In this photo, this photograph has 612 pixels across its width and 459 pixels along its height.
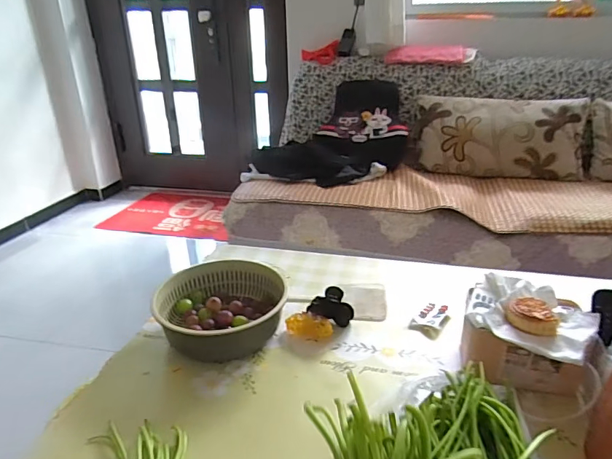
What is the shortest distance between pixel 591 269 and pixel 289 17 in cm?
184.0

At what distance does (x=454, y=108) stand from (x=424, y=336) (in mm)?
1328

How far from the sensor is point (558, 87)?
6.045 ft

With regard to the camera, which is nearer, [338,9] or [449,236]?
[449,236]

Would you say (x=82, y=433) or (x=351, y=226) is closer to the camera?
(x=82, y=433)

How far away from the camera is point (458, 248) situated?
4.446 ft

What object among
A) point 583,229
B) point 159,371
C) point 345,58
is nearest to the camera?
point 159,371

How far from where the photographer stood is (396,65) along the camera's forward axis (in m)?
2.056

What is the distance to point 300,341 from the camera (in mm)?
733

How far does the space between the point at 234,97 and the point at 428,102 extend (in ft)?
4.486

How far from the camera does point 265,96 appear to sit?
2.739 m

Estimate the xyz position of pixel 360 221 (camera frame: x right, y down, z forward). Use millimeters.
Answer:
(177, -27, 1417)

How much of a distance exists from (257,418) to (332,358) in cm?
15.6

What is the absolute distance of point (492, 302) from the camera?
0.643 metres

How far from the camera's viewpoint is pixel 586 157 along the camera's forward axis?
174.2 cm

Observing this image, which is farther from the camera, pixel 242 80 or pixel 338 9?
pixel 242 80

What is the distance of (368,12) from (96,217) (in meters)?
1.903

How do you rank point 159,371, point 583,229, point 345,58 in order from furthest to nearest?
point 345,58, point 583,229, point 159,371

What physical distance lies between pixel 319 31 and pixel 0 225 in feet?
6.267

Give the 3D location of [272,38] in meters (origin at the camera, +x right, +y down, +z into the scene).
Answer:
(-0.191, -1.110, 2.566)

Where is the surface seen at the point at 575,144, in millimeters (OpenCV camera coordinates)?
(1059, -333, 1692)

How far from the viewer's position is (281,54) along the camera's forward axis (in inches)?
101.31

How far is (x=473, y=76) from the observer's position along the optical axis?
1.935 m
